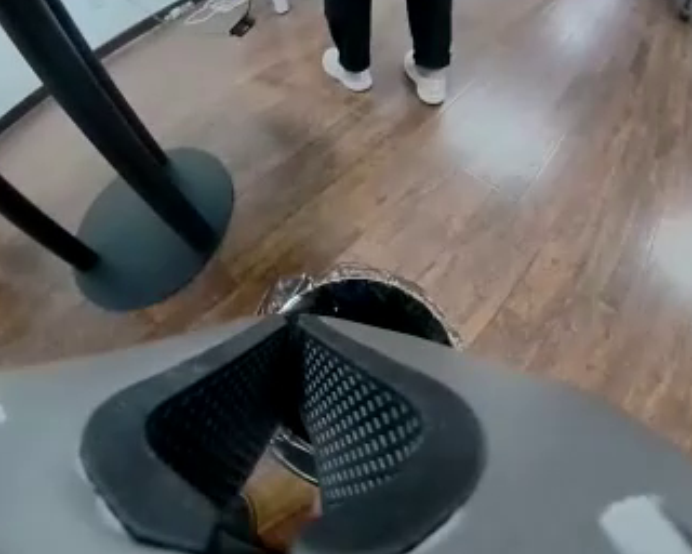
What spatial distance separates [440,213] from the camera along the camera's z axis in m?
0.727

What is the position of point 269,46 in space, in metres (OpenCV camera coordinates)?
(-0.310, -0.934, 1.084)

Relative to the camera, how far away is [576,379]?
22.54 inches

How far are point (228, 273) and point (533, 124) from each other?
2.899ft

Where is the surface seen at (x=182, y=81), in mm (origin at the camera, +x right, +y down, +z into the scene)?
(-690, -784, 1081)

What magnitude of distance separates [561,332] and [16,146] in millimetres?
2317

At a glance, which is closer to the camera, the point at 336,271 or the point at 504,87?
the point at 336,271

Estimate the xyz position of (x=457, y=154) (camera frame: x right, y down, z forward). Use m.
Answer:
(0.291, -0.294, 0.774)

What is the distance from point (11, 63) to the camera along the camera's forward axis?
988 millimetres

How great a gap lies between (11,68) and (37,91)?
21.9 cm

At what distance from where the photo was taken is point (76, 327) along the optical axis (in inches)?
28.33

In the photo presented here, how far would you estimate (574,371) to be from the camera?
57.7cm

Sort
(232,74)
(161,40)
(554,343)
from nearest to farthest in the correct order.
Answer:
(554,343) < (232,74) < (161,40)

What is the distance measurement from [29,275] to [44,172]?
0.547 metres

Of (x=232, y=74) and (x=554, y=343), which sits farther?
(x=232, y=74)

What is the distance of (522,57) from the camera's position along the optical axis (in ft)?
2.852

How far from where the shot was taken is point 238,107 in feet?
3.138

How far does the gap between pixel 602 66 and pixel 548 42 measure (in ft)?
0.702

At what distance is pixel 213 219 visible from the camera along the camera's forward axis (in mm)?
791

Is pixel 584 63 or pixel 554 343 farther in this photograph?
pixel 584 63

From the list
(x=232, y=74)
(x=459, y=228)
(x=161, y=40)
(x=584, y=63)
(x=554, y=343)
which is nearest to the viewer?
(x=554, y=343)

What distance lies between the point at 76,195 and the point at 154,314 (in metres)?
0.637

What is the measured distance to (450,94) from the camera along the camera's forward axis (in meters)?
0.850
